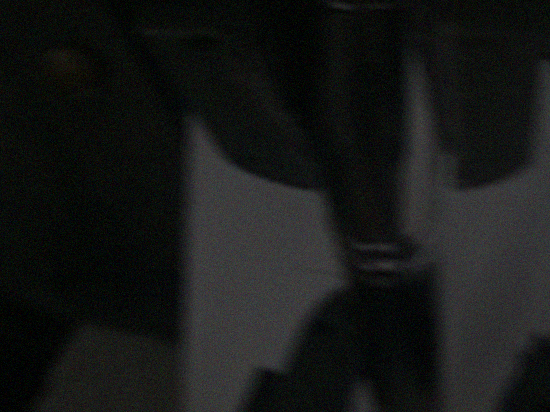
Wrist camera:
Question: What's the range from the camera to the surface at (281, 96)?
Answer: roughly 0.092 m

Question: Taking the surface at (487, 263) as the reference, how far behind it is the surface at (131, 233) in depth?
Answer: roughly 0.135 m

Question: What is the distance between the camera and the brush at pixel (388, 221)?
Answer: roughly 0.101 m

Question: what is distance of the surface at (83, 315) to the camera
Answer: roughly 0.373 m

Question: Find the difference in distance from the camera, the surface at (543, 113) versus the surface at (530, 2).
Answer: roughly 0.107 m

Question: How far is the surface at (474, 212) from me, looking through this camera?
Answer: roughly 0.198 m

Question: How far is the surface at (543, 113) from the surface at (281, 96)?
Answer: roughly 0.106 m

